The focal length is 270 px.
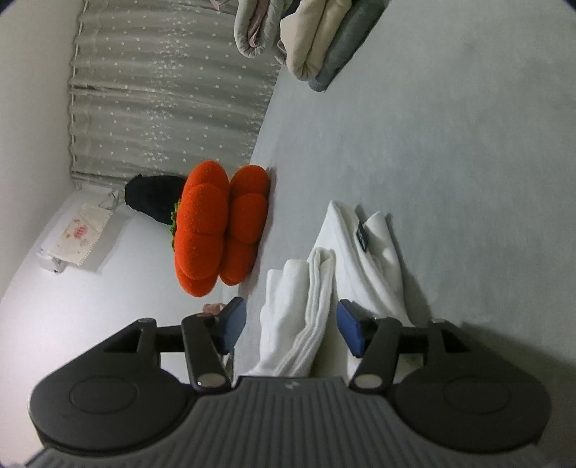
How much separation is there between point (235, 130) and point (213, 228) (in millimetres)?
2026

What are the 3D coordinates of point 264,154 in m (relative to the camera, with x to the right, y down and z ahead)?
(-0.099, -0.313, 0.974)

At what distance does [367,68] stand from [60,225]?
3028mm

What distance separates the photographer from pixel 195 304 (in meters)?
2.168

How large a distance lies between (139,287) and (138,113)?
1.641 meters

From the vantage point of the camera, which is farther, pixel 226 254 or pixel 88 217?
pixel 88 217

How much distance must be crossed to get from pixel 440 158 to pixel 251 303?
0.550 meters

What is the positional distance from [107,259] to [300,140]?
239.3cm

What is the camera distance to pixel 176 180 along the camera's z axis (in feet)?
8.264

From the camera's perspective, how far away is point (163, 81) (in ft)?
6.339

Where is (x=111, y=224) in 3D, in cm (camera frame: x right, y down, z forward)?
(-189.2, -14.3, 238.2)

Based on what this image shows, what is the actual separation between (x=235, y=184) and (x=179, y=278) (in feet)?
0.971

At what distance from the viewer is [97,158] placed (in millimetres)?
2325

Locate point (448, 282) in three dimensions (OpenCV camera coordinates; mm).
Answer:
(82, 23, 122)

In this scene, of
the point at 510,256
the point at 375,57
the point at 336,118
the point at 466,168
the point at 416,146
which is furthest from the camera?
the point at 336,118

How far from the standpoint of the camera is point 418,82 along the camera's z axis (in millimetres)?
166

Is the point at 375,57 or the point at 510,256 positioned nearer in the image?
the point at 510,256

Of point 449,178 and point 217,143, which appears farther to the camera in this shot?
point 217,143

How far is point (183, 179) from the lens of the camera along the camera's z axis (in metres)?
2.540

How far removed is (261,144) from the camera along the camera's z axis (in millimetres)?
1166

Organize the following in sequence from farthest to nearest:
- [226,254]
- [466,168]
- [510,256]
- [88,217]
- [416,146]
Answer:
[88,217]
[226,254]
[416,146]
[466,168]
[510,256]

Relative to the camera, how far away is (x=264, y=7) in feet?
2.206

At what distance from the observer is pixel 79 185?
2487 millimetres
